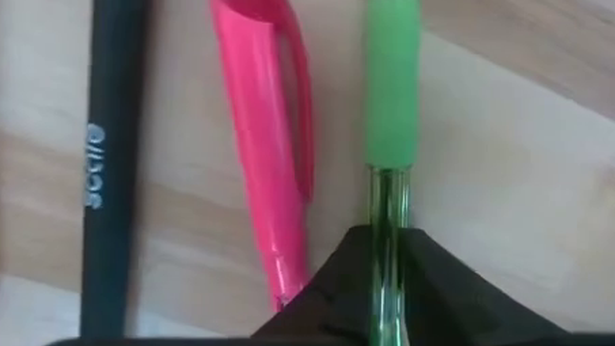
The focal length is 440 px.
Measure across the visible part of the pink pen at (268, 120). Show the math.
Physical span ≈ 1.6 cm
Endpoints: (235, 127), (311, 112)
Span in pixels = √((311 − 235)² + (127 − 112)²) = 77 px
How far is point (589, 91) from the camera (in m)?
0.101
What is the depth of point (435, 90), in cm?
9.7
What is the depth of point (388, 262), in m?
0.103
